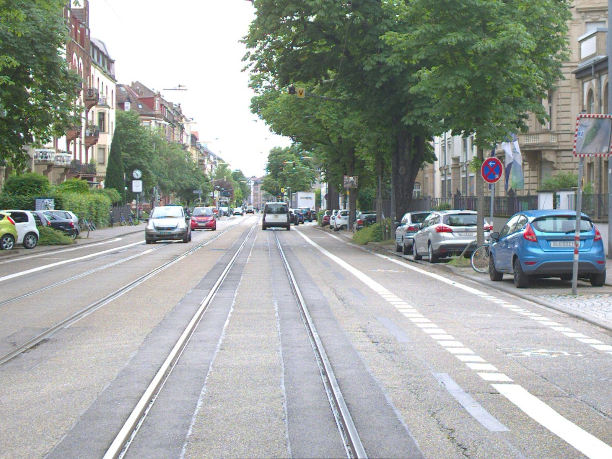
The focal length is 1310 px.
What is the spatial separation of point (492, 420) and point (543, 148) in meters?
66.3

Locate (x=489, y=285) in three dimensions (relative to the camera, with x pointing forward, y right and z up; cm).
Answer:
(2615, 367, -112)

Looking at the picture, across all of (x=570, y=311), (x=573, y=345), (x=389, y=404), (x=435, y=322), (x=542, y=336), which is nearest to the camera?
(x=389, y=404)

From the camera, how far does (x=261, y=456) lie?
7925 millimetres

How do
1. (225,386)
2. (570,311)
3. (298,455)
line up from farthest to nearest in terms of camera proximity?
(570,311), (225,386), (298,455)

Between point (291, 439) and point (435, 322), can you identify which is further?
point (435, 322)

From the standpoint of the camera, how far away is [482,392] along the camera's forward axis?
1097 centimetres

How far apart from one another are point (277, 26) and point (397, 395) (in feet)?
124

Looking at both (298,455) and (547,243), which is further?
(547,243)

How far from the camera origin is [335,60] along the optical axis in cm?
5361

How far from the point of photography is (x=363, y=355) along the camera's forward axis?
13.2m

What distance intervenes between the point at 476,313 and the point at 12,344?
23.7 feet

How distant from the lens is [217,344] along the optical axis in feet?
46.4

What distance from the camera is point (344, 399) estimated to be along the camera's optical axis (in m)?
10.2

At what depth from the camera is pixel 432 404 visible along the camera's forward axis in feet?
33.1

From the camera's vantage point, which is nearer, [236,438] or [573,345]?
[236,438]

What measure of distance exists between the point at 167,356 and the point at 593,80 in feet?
175

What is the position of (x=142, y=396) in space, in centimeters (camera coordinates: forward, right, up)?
(1036, -129, -131)

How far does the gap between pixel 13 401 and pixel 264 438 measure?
247 centimetres

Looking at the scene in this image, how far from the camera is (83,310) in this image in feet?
60.8

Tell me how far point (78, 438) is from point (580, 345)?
26.4 feet

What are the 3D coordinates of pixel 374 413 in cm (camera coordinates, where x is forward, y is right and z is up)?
(952, 50, -133)

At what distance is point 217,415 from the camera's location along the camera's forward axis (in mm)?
9460
